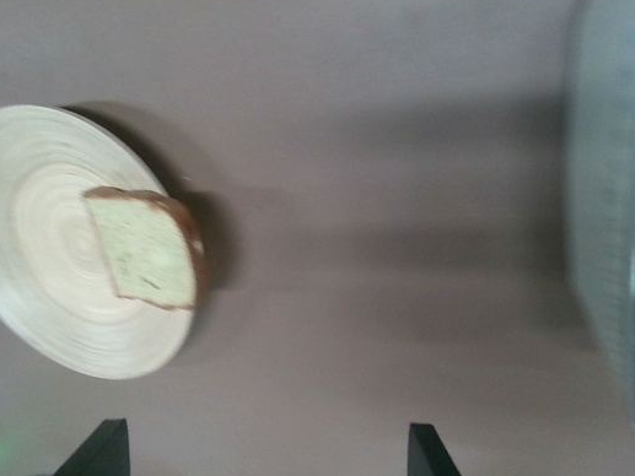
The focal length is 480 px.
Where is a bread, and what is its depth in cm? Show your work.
Pixel: (148, 253)
Edge pixels: (133, 191), (173, 309)
Span in pixels = √((173 - 133)² + (309 - 191)²) = 125 px
Actual span ≈ 11.6 cm
Distance = focal length · actual span / span in pixels = 480 · 11.6 / 125 = 44.5 cm
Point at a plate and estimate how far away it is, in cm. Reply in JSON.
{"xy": [19, 259], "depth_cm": 54.0}
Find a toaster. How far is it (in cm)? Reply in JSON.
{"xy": [633, 245], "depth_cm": 19.5}
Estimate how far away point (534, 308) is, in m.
0.395
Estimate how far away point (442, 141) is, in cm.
36.8
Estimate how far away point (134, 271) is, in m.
0.462
